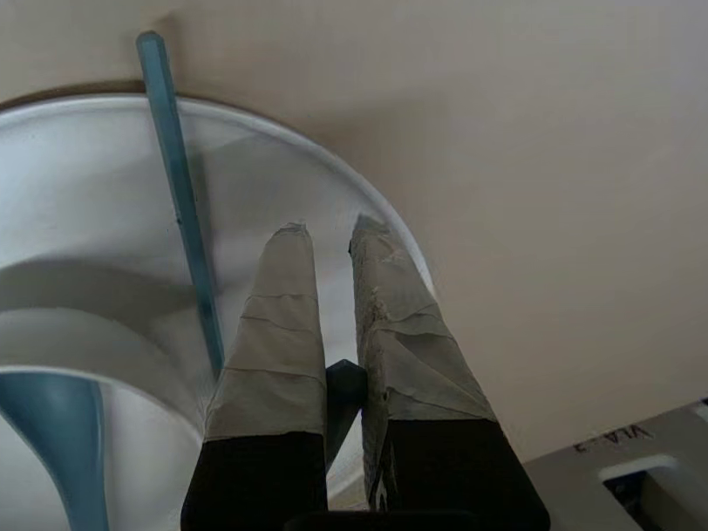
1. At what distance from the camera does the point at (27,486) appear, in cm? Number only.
20.1
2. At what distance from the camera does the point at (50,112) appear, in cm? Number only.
15.3
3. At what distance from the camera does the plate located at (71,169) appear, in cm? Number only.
16.8
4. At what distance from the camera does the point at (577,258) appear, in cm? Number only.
25.7
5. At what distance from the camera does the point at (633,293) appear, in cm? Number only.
27.9
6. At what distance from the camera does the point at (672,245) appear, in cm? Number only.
26.7
